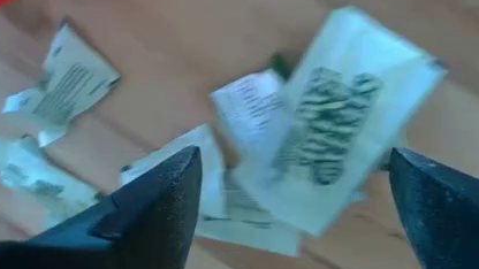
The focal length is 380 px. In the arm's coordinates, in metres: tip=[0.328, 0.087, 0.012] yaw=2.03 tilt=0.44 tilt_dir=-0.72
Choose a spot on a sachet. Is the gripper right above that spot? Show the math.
Sachet: at (334, 138)
Going straight down, the gripper lands at: (301, 159)
Offset right in the picture ≈ 0.008 m
Offset up in the picture ≈ 0.008 m
Picture right, in the arm's axes = (cos(yaw), sin(yaw)) = (cos(2.03), sin(2.03)) = (-0.443, 0.896)
Picture up, in the arm's axes = (-sin(yaw), cos(yaw)) = (-0.896, -0.443)
Move = offset right × picture right + offset up × picture up = 0.008 × (-0.443, 0.896) + 0.008 × (-0.896, -0.443) = (-0.011, 0.004) m
New position = tip + move = (0.328, 0.087) + (-0.011, 0.004) = (0.317, 0.091) m
Length of the move = √((-0.011)² + 0.004²) = 0.012 m
Lined up (within 0.02 m)? 0.012 < 0.02, so yes
